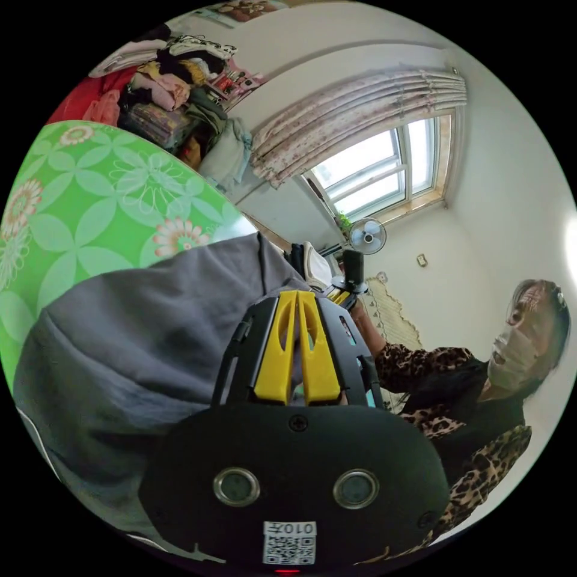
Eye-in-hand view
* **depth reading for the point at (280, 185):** 1381 millimetres.
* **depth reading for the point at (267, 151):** 1025 millimetres.
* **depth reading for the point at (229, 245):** 242 millimetres.
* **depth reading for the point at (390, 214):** 2267 millimetres.
